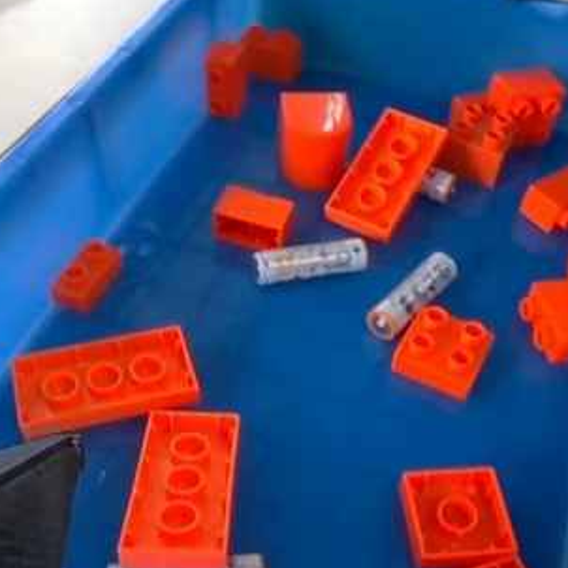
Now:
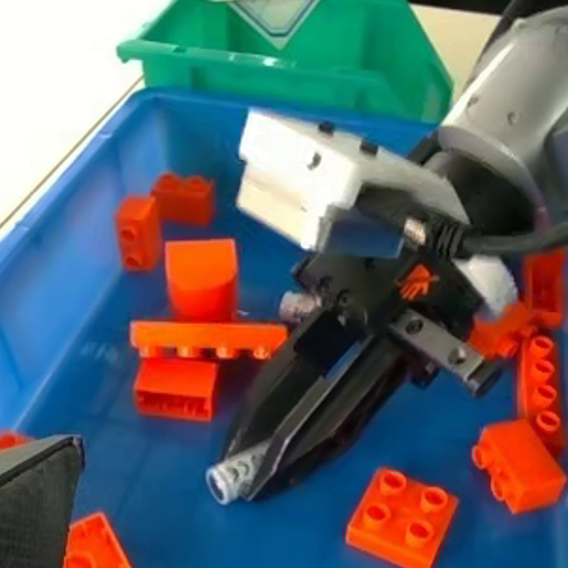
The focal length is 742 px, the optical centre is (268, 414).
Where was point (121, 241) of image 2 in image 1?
[208, 84]
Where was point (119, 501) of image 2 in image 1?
[193, 316]
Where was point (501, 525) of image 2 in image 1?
[538, 367]
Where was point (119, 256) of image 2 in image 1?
[205, 99]
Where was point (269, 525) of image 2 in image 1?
[325, 345]
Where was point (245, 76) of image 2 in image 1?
out of view
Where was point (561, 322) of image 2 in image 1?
out of view
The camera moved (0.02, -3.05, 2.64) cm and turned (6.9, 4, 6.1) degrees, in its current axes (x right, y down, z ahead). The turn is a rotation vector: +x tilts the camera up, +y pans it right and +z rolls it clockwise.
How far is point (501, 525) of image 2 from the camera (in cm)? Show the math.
Match in image 1: (538, 367)
Lens distortion: small
With the camera's turn undone = (538, 367) rotated by (-6.9, -4, -6.1) degrees = (479, 431)
Disparity in y = 431 - 525 = -94 px
Pixels from centre = 431 - 414 = 17 px
Depth = (focal length * move down - pixels from centre * move ahead) / disparity = (742 * (-3.05) - 17 * 2.64) / (-94) = (-2263.1 - 44.88) / (-94) = -2307.98 / (-94) = 24.6 cm
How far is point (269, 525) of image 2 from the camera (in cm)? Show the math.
Match in image 1: (325, 345)
Lens distortion: small
With the camera's turn undone = (325, 345) rotated by (-6.9, -4, -6.1) degrees = (270, 432)
Disparity in y = 432 - 525 = -93 px
Pixels from centre = 432 - 414 = 18 px
Depth = (focal length * move down - pixels from centre * move ahead) / disparity = (742 * (-3.05) - 18 * 2.64) / (-93) = (-2263.1 - 47.52) / (-93) = -2310.62 / (-93) = 24.8 cm
